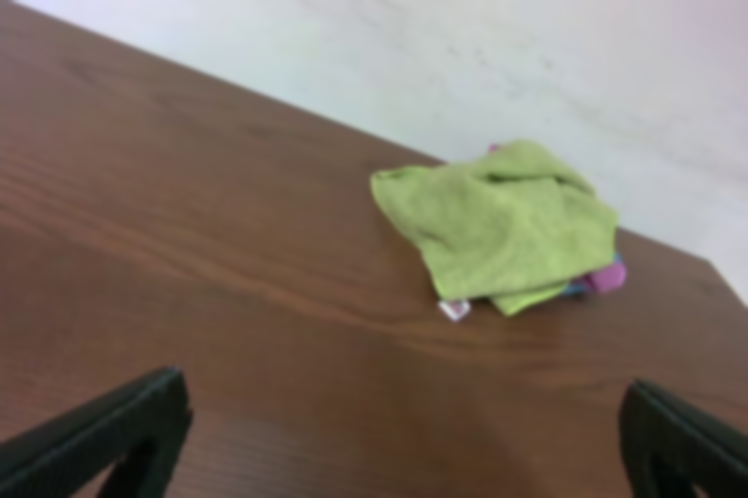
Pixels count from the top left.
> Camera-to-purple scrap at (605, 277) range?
approximately 48.0cm
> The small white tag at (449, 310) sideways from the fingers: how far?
3.9cm right
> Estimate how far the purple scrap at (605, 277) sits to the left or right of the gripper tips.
21.6cm right
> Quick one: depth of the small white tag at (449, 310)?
approximately 38.6cm
